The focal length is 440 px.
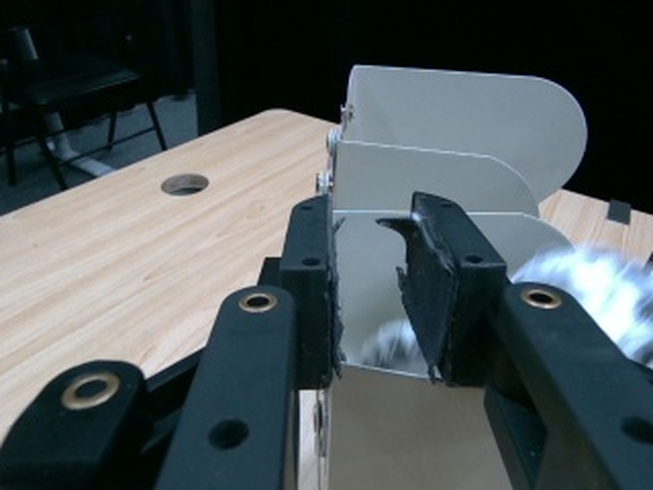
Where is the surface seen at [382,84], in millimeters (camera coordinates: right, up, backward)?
(33, 93, -256)

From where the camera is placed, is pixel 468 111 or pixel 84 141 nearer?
pixel 468 111

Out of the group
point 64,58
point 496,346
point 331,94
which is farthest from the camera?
point 64,58

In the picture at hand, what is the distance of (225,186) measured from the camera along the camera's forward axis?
47.7 centimetres

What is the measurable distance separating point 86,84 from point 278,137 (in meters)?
1.233

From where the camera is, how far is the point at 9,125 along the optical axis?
151.4 cm

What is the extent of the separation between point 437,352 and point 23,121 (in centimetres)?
208.7

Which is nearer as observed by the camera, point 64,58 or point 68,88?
point 68,88

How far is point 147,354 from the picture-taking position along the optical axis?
29.4 cm

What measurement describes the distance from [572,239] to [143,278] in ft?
1.245

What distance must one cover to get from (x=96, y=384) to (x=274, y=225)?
360 mm

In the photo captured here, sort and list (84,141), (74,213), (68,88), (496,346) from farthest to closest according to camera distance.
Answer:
(84,141)
(68,88)
(74,213)
(496,346)

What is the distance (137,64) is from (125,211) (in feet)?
4.821

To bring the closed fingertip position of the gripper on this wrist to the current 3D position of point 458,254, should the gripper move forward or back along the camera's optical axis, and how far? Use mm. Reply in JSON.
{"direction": "back", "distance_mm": 28}

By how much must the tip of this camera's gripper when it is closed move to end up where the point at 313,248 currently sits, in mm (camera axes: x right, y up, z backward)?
(-17, 2, 24)

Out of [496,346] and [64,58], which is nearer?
[496,346]

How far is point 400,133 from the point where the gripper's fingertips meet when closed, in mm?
176

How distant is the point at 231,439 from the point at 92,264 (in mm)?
362

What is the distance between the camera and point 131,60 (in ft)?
5.406

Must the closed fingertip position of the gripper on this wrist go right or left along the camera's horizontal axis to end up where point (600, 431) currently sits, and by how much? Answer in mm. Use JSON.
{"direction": "right", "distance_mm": 17}

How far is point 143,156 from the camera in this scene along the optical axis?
1.912 metres

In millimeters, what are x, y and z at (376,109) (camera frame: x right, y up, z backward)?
(30, 81, -264)

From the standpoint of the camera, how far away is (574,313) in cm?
7.0

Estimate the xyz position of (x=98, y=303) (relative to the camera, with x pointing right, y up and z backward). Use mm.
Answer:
(-168, -43, -332)

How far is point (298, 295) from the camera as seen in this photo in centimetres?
8.2

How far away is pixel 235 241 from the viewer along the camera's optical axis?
398 millimetres

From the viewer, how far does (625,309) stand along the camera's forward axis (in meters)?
0.130
